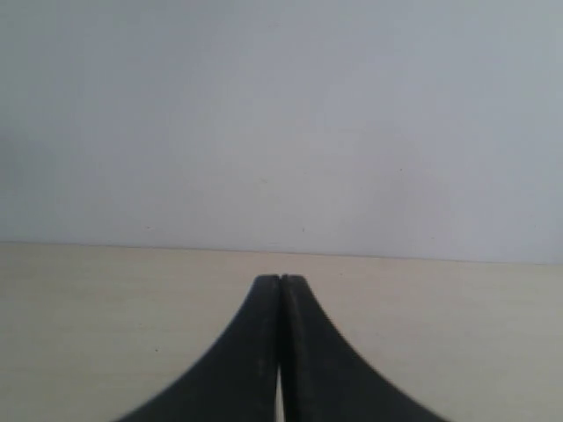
depth of the spot at pixel (318, 114) ... 657 millimeters
the spot at pixel (385, 354) camera range ... 512 millimeters
d_depth(the spot at pixel (248, 224), the spot at pixel (172, 31)) ... 135 millimeters
the spot at pixel (530, 249) or the spot at pixel (543, 345) in front ... The spot at pixel (543, 345)
the spot at pixel (512, 17) depth estimate ... 650 millimeters
the spot at pixel (172, 31) → the spot at pixel (318, 114) length ... 235 millimeters
